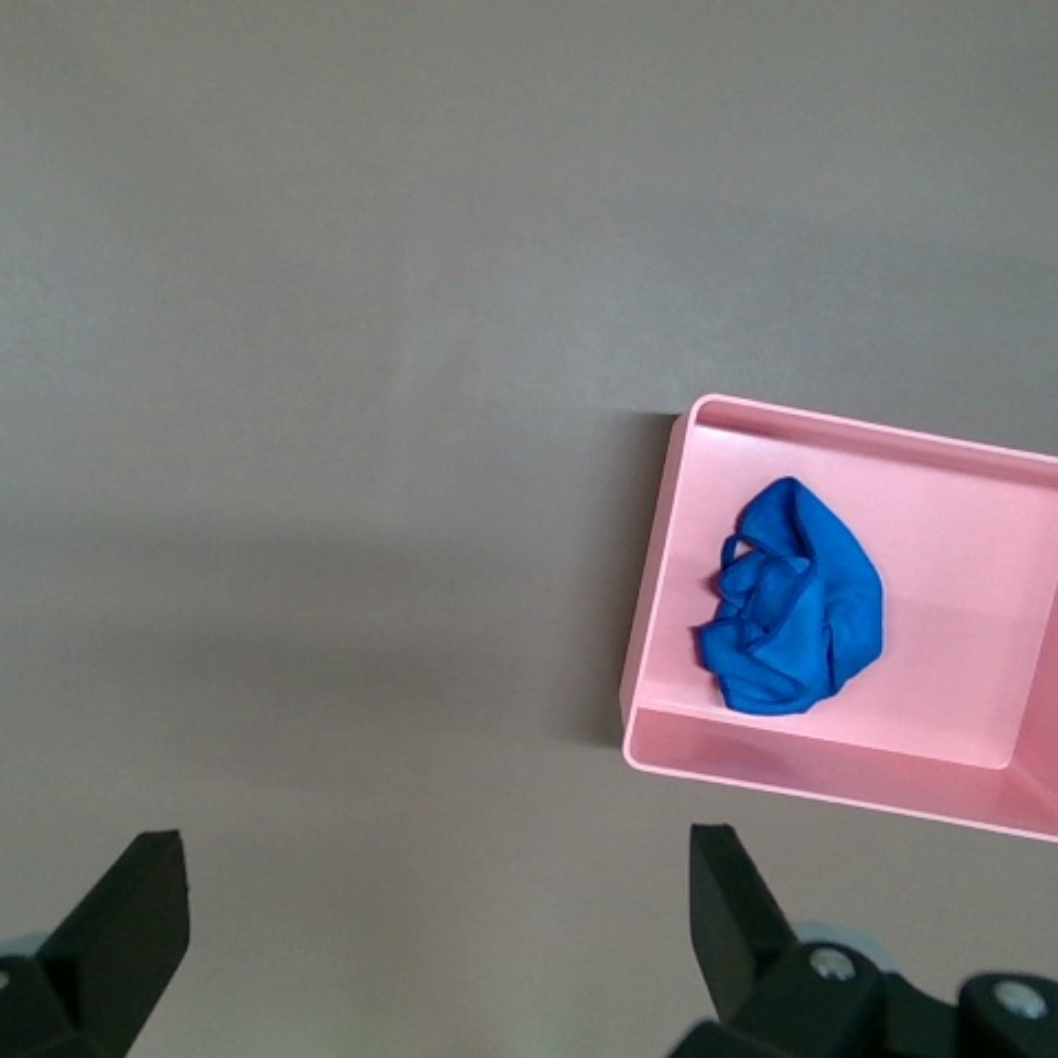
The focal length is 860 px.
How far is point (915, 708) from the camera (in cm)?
64.2
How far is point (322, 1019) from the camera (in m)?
0.685
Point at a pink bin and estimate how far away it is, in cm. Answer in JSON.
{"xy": [1030, 567], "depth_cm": 62.6}
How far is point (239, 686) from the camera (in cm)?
65.3
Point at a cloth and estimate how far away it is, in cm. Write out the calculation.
Pixel: (794, 629)
Edge pixels: (707, 666), (858, 544)
Size in the image = √((858 − 707)² + (666 − 544)²) = 194 px
Actual size ≈ 13.8 cm
Distance from the camera = focal length × actual size / size in the image = 860 × 13.8 / 194 = 61.2 cm
